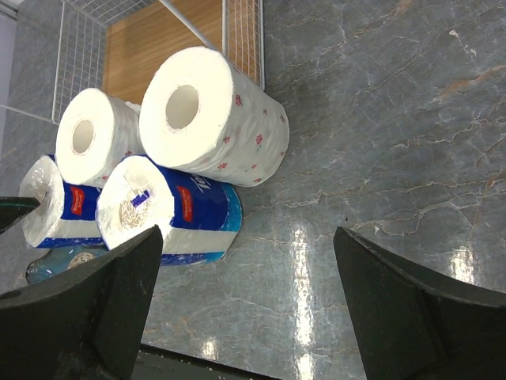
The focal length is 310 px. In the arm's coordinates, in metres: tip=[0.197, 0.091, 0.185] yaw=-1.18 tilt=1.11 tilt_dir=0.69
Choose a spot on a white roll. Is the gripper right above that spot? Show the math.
White roll: pixel (209, 124)
Where the gripper would land: (342, 237)
Error right in the image ≈ -0.071 m
Error up in the image ≈ 0.090 m
Image right, in the arm's axes = (cos(yaw), sin(yaw)) = (cos(-1.18), sin(-1.18)) = (0.381, -0.925)
Image up, in the arm's axes = (-sin(yaw), cos(yaw)) = (0.925, 0.381)
Move = error right · image right + error up · image up = -0.071 · (0.381, -0.925) + 0.090 · (0.925, 0.381) = (0.056, 0.100) m
Target = tip + move = (0.197, 0.091) + (0.056, 0.100) = (0.253, 0.191) m
Length of the move = √(0.056² + 0.100²) = 0.115 m
Lined up (within 0.02 m)? 0.115 ≥ 0.02, so no
